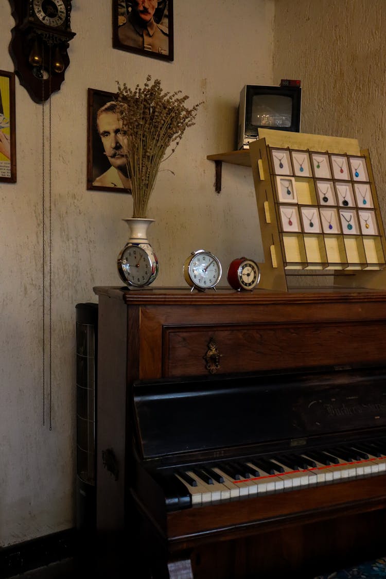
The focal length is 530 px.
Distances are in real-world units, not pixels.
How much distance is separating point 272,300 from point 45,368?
1304 mm

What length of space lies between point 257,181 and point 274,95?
3.03 ft

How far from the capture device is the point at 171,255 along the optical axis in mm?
3049

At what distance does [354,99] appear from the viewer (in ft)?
9.44

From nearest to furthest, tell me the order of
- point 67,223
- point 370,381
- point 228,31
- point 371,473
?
point 371,473 → point 370,381 → point 67,223 → point 228,31

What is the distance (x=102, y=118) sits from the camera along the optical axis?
276 centimetres

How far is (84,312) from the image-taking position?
2.46 metres

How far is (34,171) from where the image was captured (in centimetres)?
259

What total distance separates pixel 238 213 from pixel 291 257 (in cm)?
117

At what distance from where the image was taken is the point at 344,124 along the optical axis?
2.95 metres

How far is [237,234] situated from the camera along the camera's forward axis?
330 centimetres

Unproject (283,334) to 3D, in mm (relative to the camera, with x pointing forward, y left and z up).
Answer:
(2010, -346, -173)

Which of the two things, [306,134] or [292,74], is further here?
[292,74]

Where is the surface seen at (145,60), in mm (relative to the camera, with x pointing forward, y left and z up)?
(2924, 264, 1270)

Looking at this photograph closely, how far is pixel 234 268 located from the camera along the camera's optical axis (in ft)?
6.63

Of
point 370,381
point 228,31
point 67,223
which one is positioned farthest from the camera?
point 228,31

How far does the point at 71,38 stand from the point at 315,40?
1443 mm

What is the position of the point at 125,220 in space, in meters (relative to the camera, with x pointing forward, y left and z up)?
(2.08, 0.27, 0.27)

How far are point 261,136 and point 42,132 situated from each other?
1.09 meters

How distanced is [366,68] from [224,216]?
112 centimetres

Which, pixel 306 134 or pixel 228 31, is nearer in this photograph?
pixel 306 134

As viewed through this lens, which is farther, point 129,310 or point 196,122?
point 196,122

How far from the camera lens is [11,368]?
101 inches
